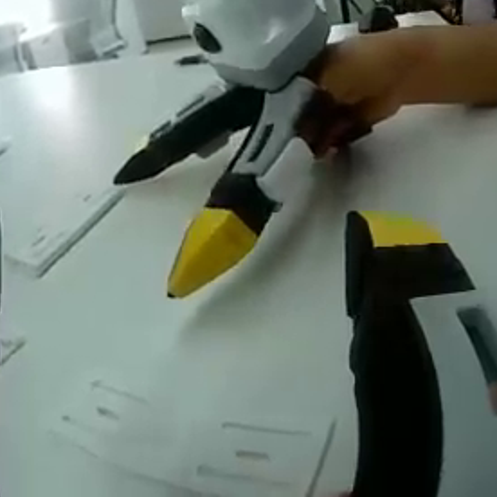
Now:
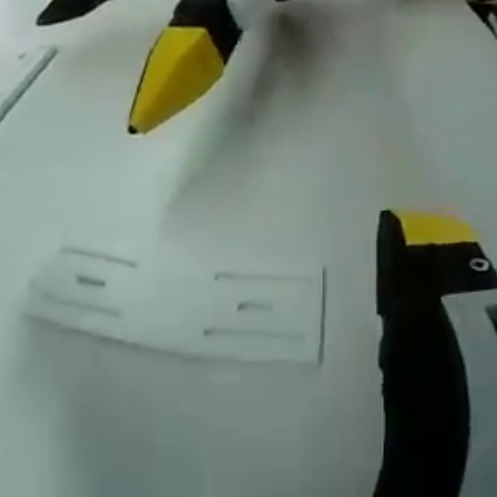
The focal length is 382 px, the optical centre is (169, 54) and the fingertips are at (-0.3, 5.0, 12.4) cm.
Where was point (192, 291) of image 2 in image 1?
[197, 434]
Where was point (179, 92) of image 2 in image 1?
[209, 266]
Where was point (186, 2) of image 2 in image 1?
[221, 183]
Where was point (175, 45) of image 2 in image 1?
[206, 226]
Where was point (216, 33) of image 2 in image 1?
[245, 212]
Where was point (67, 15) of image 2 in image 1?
[138, 176]
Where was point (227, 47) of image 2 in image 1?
[259, 222]
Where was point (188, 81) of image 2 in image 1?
[217, 257]
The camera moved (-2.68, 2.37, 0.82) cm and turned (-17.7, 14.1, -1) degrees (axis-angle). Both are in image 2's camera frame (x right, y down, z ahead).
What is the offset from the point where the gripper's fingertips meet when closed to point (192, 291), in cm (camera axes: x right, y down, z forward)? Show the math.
In image 1: (197, 434)
Lens distortion: too large to triangulate
Depth ≈ 12.1 cm
Right of the camera ≈ 0.9 cm
Down from the camera ≈ 8.8 cm
From the fingertips = (right, down, depth) − fingertips = (0.9, 8.8, 12.1) − (-0.3, 5.0, 12.4) = (1.2, 3.8, -0.3) cm
Between the fingers? no
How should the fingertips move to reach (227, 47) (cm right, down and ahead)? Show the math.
In image 1: (259, 222)
Lens distortion: too large to triangulate
Depth ≈ 17.5 cm
Right of the camera = (x − centre x) × depth / focal length = (227 − 169) × 17.5 / 382 = 2.7 cm
Down from the camera = (y − centre y) × depth / focal length = (47 − 54) × 17.5 / 382 = -0.3 cm
From the fingertips = (right, down, depth) − fingertips = (2.7, -0.3, 17.5) − (-0.3, 5.0, 12.4) = (3.0, -5.3, 5.1) cm
Between the fingers? no
